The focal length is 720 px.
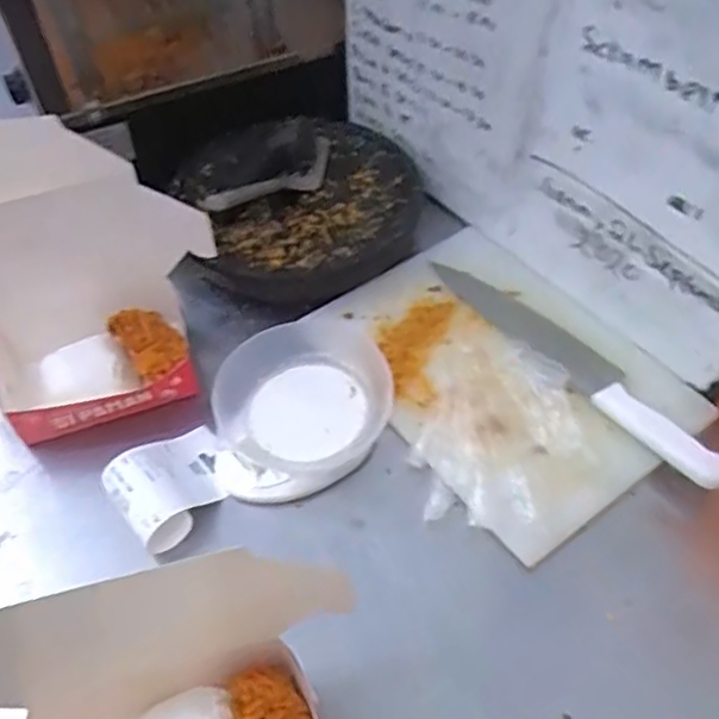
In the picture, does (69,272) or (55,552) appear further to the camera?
(69,272)

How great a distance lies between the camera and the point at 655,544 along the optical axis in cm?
60.9

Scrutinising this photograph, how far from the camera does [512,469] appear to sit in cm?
60.4

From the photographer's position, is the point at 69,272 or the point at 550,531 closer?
the point at 550,531

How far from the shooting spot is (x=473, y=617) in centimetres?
57.2

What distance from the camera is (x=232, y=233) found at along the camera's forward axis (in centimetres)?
79.8

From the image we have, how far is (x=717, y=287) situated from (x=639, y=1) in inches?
9.45

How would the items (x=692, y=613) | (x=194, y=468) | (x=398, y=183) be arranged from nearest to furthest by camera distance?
(x=692, y=613) → (x=194, y=468) → (x=398, y=183)

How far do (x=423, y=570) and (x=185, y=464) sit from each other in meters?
0.229

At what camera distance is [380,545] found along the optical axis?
0.615 meters

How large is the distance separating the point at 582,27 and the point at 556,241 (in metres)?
0.214

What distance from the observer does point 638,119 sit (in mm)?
608

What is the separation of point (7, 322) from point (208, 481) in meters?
0.312

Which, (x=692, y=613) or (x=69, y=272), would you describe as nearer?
(x=692, y=613)

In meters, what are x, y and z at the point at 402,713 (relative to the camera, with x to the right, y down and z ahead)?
(0.032, 0.261, 0.530)

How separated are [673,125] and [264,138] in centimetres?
43.8

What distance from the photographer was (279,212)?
826 millimetres

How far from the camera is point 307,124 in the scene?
33.29 inches

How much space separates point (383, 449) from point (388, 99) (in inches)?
17.72

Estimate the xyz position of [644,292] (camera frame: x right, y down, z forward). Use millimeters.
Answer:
(273, -64, 689)

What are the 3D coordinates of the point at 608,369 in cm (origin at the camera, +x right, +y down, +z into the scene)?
(23.8, 1.0, 68.7)

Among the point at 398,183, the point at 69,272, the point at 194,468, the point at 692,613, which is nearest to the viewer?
the point at 692,613

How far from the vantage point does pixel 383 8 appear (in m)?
0.788
